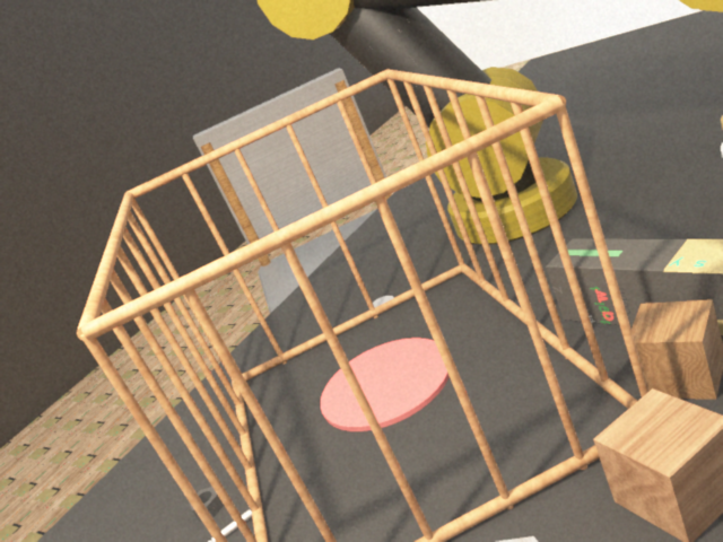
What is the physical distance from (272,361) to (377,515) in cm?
23.6

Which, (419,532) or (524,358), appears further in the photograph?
(524,358)

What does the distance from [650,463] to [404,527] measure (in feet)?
0.478

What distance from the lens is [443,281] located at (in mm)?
639

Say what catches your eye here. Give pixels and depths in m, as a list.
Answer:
- cube [680, 348]: 0.381 m
- coaster [386, 384]: 0.523 m

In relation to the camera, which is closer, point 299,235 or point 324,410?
point 299,235

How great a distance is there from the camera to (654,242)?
46.4 centimetres

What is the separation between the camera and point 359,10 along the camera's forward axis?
2.043 feet

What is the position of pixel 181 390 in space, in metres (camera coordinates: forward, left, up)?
(0.411, 0.105, -0.069)

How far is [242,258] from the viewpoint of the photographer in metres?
0.298

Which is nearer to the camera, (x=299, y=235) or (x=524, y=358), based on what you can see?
(x=299, y=235)

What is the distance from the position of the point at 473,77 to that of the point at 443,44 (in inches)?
1.58

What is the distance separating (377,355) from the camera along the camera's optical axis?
566 millimetres

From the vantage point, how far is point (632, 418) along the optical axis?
33.8 cm

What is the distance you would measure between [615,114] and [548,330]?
18.09 inches

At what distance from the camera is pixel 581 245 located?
1.640ft

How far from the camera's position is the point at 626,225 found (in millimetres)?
600

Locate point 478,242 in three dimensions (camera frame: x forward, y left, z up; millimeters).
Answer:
(676, -112, 28)
